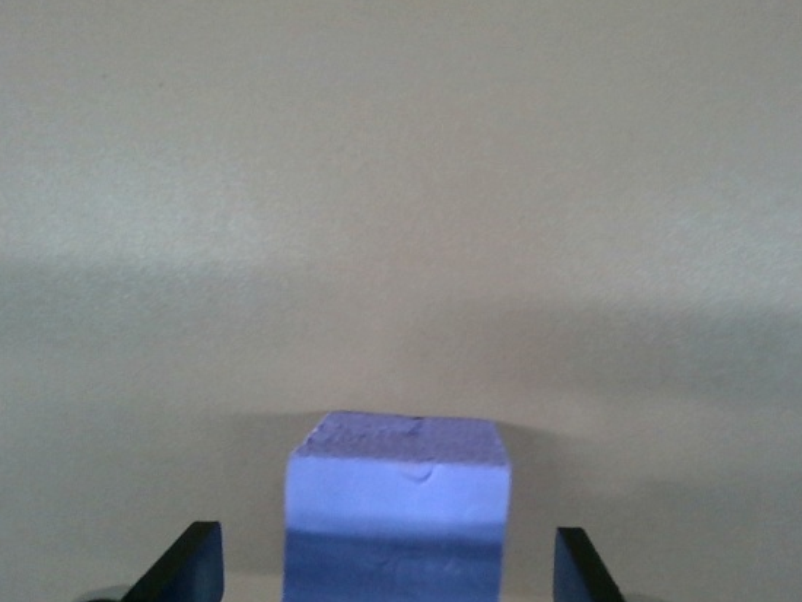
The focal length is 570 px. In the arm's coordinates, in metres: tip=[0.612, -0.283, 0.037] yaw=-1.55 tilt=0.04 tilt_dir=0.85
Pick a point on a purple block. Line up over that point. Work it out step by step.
Purple block: at (395, 548)
Where the gripper would land: (389, 555)
Gap right in the picture ≈ 0.003 m
Gap up in the picture ≈ 0.010 m
Picture right, in the arm's axes = (cos(yaw), sin(yaw)) = (cos(-1.55), sin(-1.55)) = (0.021, -1.000)
Picture up, in the arm's axes = (-sin(yaw), cos(yaw)) = (1.000, 0.021)
Move = gap right × picture right + gap up × picture up = 0.003 × (0.021, -1.000) + 0.010 × (1.000, 0.021) = (0.010, -0.003) m
New position = tip + move = (0.612, -0.283) + (0.010, -0.003) = (0.622, -0.286) m
Length of the move = √(0.010² + (-0.003)²) = 0.010 m
Already lined up (within 0.02 m)? 0.010 < 0.02, so yes
